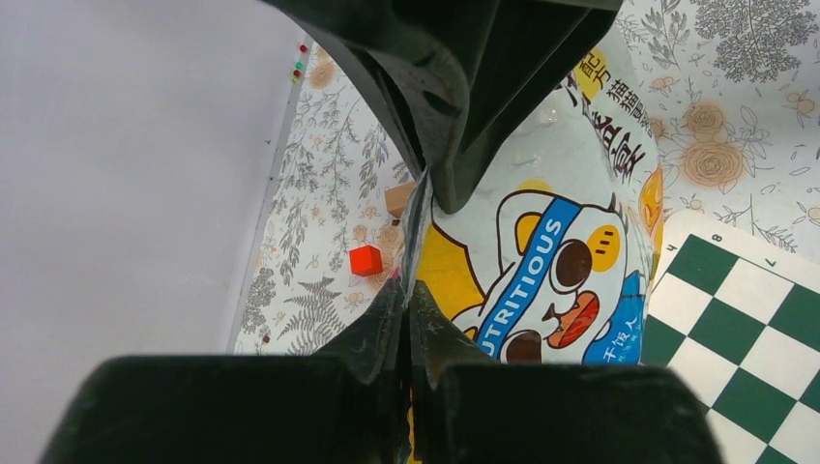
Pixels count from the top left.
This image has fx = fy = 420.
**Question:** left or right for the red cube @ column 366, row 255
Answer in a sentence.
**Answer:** The red cube @ column 366, row 255 is positioned to the gripper's left.

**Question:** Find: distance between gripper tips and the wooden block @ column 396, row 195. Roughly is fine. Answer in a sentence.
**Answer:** Distance from the claw tips to the wooden block @ column 396, row 195 is estimated at 0.29 m.

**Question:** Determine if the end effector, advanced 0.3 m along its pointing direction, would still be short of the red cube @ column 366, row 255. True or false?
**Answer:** False.

